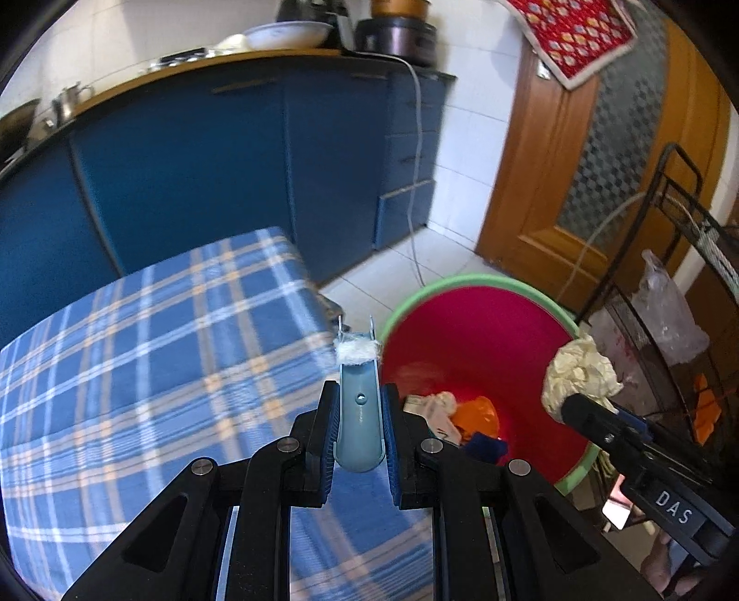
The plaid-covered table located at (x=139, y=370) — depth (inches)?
7.4 inches

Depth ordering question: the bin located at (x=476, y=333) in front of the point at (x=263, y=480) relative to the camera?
no

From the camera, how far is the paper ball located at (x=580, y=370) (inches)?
4.9 inches

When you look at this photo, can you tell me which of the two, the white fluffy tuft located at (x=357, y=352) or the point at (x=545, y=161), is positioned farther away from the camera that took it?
the point at (x=545, y=161)

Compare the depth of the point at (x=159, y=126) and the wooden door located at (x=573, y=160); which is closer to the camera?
the point at (x=159, y=126)

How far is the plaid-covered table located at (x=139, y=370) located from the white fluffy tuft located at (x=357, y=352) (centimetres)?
20.3 centimetres

